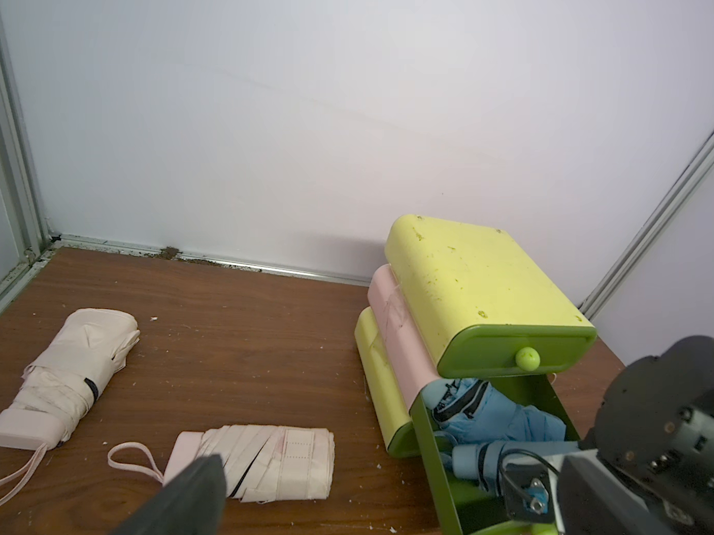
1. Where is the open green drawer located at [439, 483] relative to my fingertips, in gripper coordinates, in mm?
Using the gripper's own axes, the move from the fingertips to the open green drawer located at [439, 483] is 52mm to the right, 218mm down and 137mm forward.
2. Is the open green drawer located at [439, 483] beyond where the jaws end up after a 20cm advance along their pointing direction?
Nope.
